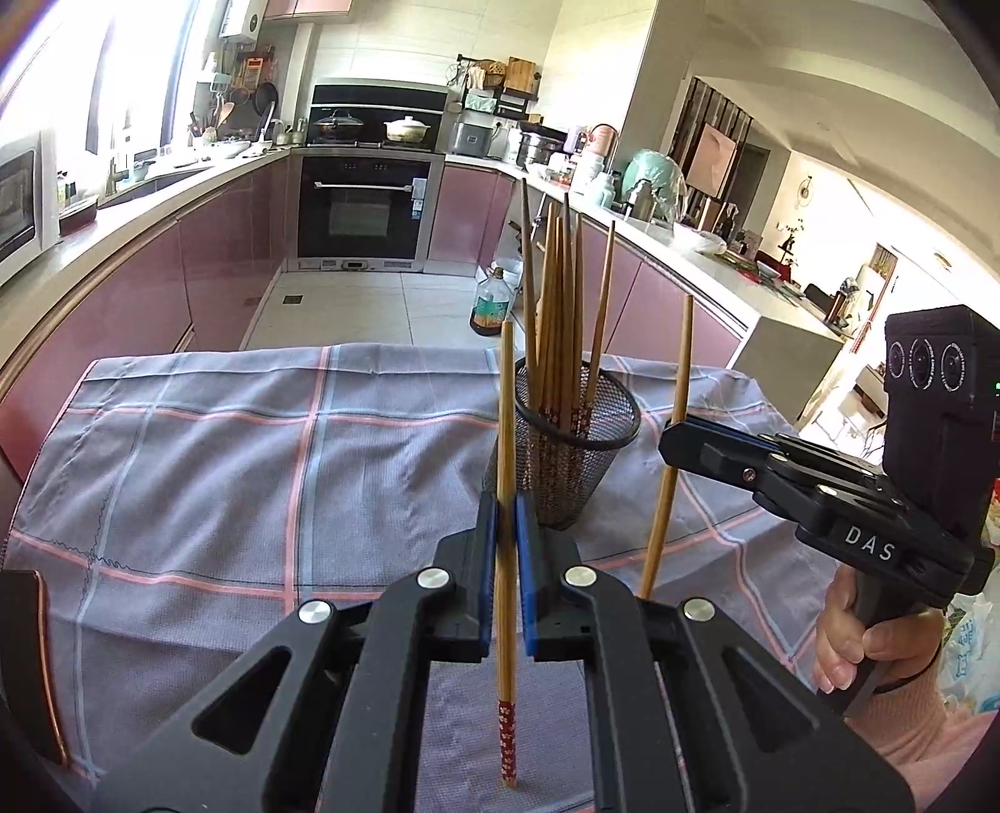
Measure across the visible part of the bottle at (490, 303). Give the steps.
Real size ≈ 34.8 cm
Edge pixels: (484, 335), (499, 266)
Size in the image = √((499 - 484)² + (335 - 266)²) = 71 px
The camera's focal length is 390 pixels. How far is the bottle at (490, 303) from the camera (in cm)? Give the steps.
Depth = focal length × real size / size in the image = 390 × 34.8 / 71 = 191.2 cm
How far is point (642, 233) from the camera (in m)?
0.963
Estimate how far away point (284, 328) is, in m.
1.586
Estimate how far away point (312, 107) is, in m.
1.692
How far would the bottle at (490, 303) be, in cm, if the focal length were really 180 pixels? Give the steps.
Depth = focal length × real size / size in the image = 180 × 34.8 / 71 = 88.2 cm
